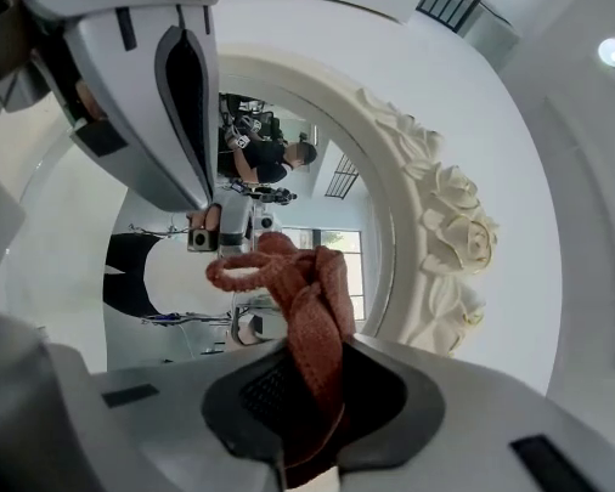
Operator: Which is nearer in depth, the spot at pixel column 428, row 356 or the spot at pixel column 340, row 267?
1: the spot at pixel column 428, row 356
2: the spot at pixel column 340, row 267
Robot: 1: the spot at pixel column 428, row 356
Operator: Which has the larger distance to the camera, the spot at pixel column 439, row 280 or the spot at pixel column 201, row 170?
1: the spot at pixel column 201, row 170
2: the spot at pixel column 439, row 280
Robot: 2: the spot at pixel column 439, row 280
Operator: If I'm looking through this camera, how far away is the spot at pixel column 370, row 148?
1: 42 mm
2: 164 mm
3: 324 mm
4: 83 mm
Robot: 2: 164 mm
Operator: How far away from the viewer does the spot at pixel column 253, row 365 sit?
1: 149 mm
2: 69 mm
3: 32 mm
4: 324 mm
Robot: 2: 69 mm
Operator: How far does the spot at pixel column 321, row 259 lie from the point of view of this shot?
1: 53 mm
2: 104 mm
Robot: 2: 104 mm
